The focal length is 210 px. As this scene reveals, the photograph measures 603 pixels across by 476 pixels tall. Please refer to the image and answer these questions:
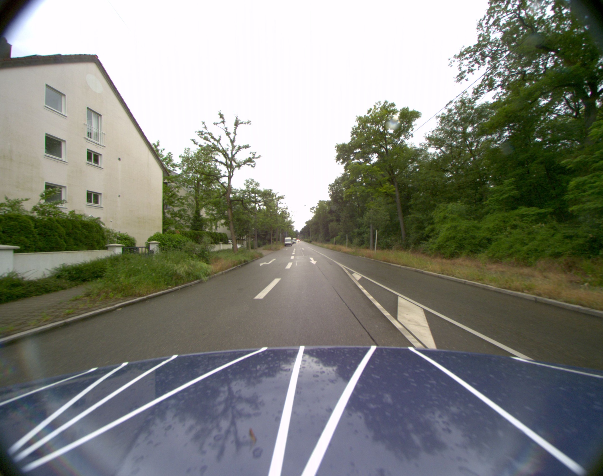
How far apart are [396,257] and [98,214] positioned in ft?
64.3

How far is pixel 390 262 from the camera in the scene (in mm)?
13888

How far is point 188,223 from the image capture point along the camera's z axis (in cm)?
2770

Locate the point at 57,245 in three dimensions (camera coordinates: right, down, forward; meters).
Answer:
(-8.95, 0.17, 7.74)

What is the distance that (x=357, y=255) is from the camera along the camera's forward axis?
69.6 feet

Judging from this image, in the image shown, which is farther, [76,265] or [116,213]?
[116,213]

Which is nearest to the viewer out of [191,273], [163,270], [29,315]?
[29,315]

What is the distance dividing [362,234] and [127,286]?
40.0 m

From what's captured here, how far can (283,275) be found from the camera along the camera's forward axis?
997cm

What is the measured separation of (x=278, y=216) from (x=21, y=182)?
31.0 meters

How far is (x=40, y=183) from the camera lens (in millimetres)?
11148

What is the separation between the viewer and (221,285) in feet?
27.5

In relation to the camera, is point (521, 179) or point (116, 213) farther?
point (521, 179)

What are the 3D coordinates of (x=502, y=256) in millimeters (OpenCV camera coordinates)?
(11527, 909, 12197)

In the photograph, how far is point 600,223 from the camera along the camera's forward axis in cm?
813

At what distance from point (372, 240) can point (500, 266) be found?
18.9 meters

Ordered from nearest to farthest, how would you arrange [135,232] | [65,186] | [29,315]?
1. [29,315]
2. [65,186]
3. [135,232]

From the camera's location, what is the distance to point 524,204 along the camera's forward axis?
17959mm

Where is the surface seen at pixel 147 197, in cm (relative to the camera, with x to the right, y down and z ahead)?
(-1311, -365, 1789)

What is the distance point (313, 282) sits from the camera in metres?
8.14

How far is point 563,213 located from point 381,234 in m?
19.5

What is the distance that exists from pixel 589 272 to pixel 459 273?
3.91 meters

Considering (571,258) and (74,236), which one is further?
(571,258)
